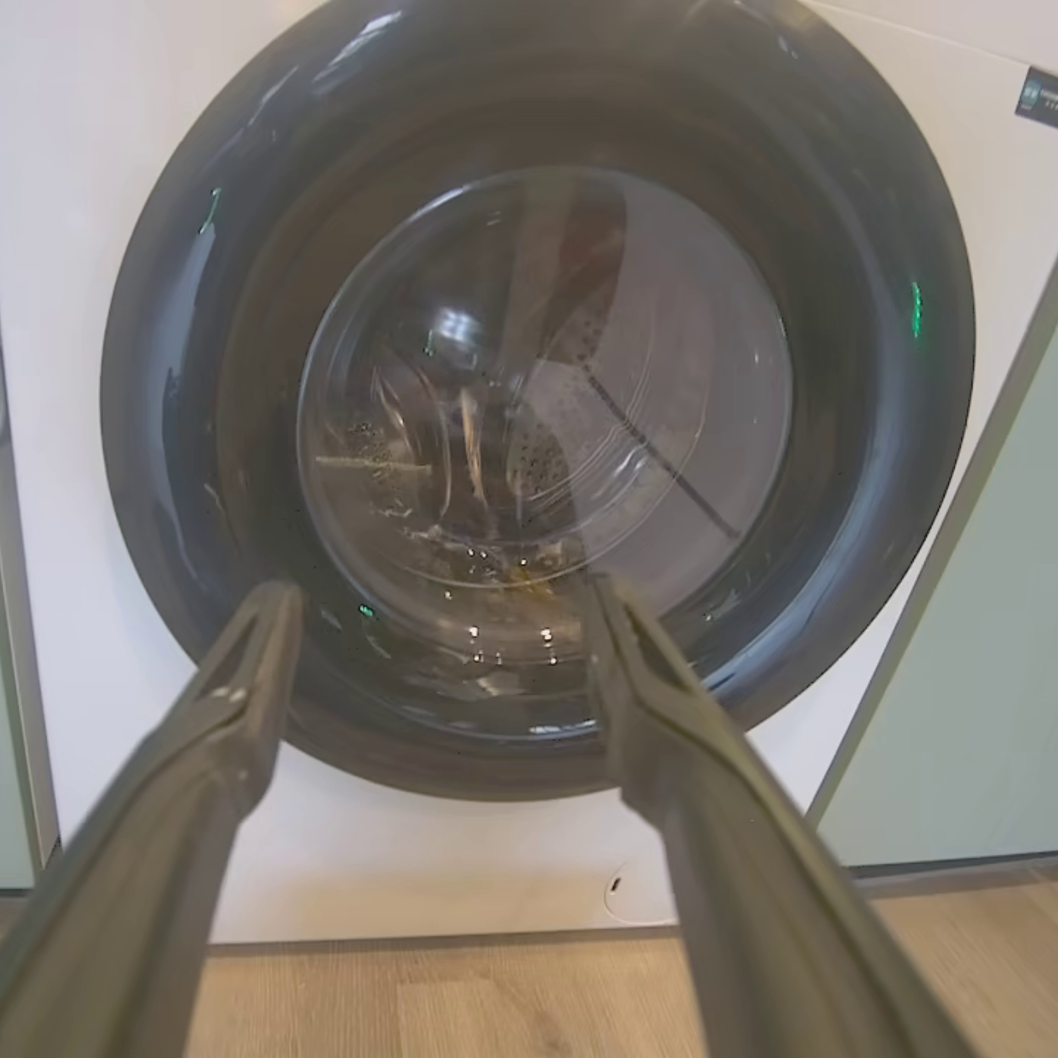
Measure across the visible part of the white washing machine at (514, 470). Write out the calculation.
Real size ~ 54.3 cm
Opposite edges: (16, 470), (958, 470)
Apparent size = 958 - 16 = 942 px
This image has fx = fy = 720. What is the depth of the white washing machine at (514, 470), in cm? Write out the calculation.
Distance from the camera = focal length * real size / apparent size = 720 * 54.3 / 942 = 41.5 cm
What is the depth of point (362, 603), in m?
0.453
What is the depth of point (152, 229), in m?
0.322
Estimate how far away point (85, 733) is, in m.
0.465
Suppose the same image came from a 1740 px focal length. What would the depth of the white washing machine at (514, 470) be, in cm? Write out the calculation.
Distance from the camera = focal length * real size / apparent size = 1740 * 54.3 / 942 = 100.3 cm
